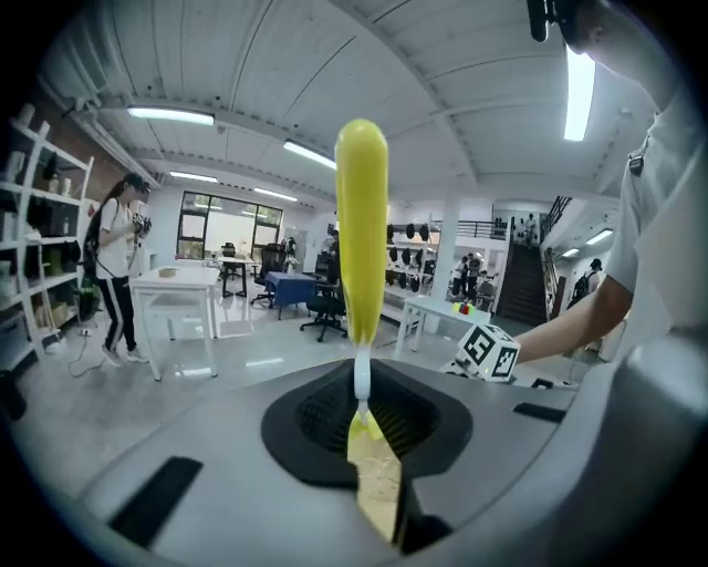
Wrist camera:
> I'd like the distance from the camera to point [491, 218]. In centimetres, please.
about 663.1 cm
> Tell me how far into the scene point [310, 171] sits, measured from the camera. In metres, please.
about 3.277 m
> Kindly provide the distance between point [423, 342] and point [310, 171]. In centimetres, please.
about 408.5 cm
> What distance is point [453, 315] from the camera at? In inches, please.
about 53.0 in
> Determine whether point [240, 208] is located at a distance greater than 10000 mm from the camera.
no
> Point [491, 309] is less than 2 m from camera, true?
no
